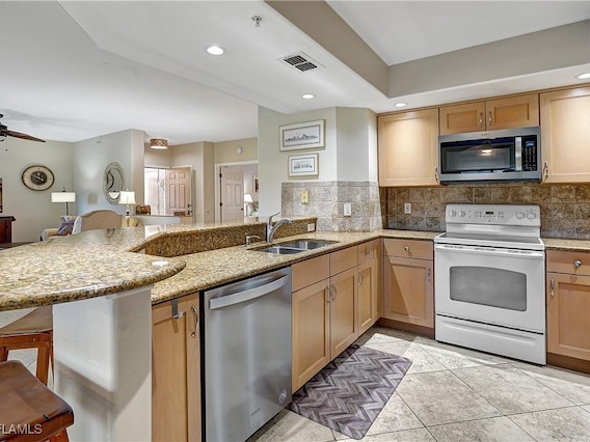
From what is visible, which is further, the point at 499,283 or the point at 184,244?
the point at 499,283

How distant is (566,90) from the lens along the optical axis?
255 cm

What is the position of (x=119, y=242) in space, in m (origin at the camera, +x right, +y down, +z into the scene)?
(-0.81, 0.10, 1.59)

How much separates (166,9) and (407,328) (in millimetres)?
2966

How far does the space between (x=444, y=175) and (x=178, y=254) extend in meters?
2.33

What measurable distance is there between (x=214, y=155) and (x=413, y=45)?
222 inches

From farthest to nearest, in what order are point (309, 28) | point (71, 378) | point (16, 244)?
point (16, 244), point (309, 28), point (71, 378)

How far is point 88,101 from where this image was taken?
4514 millimetres

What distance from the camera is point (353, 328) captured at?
2.67m

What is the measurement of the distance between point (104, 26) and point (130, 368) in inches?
67.5

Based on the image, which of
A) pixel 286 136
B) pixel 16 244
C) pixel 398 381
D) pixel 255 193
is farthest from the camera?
pixel 255 193

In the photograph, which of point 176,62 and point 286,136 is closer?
point 176,62

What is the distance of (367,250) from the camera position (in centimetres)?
287

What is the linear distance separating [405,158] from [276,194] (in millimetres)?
1354

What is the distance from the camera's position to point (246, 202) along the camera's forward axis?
28.5ft

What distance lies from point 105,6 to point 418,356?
2949mm

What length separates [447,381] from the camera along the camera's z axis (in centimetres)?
226

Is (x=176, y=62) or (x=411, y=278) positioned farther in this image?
(x=411, y=278)

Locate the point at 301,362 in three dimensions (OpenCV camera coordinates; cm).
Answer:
(4, 86, 205)

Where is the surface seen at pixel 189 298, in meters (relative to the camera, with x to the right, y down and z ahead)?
(-0.42, 0.31, 1.37)

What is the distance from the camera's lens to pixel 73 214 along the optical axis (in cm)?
759

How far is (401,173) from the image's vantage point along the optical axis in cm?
333

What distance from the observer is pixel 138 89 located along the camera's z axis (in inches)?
159
